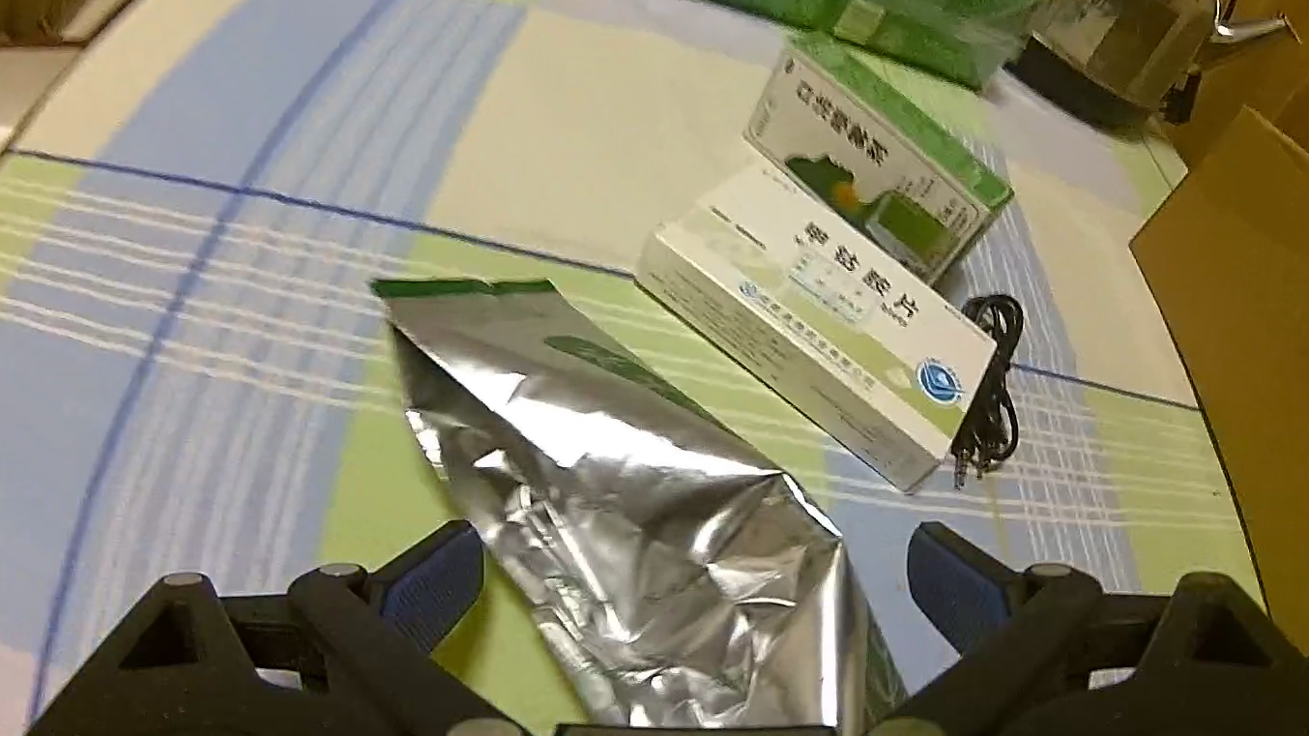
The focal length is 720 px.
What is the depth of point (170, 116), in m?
0.22
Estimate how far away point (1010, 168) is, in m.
0.40
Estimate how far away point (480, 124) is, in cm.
27.4
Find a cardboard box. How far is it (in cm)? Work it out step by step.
Location: (761, 270)
Edges: (689, 212), (960, 424)
Size in pixels = sqrt((960 - 689)^2 + (424 - 212)^2) = 344 px
Actual size: about 11.7 cm
Depth = focal length * actual size / size in pixels = 720 * 11.7 / 344 = 24.5 cm
